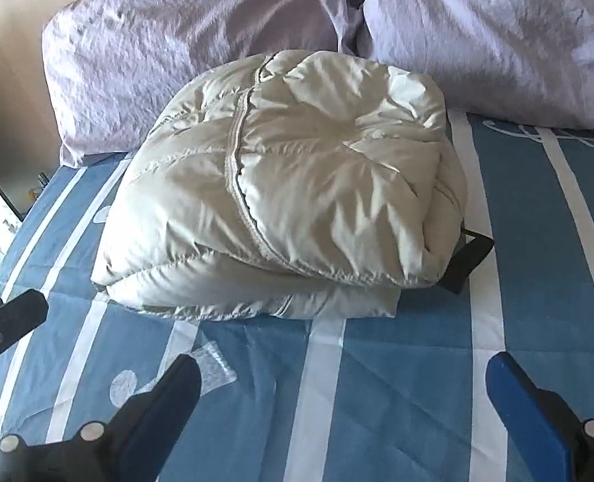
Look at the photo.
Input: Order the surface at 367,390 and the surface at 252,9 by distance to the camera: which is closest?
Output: surface at 367,390
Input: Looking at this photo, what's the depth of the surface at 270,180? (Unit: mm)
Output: 204
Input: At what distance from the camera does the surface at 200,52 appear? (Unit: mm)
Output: 424
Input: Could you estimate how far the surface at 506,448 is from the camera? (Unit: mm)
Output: 178
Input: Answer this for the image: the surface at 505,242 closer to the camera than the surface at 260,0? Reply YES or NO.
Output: YES
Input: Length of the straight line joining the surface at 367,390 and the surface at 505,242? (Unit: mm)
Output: 190
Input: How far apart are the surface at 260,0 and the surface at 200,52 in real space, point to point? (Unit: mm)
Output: 109
